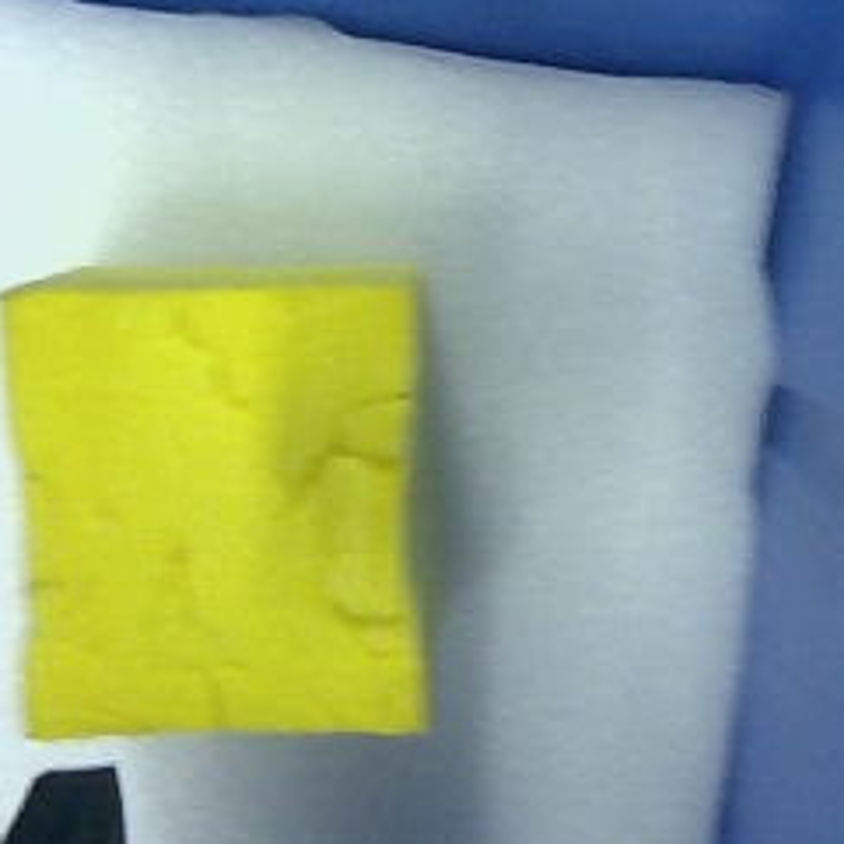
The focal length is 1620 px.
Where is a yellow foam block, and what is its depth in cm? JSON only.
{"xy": [211, 418], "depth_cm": 25.0}
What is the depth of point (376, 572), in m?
0.251
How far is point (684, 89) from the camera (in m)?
0.295
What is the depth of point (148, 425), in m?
0.251
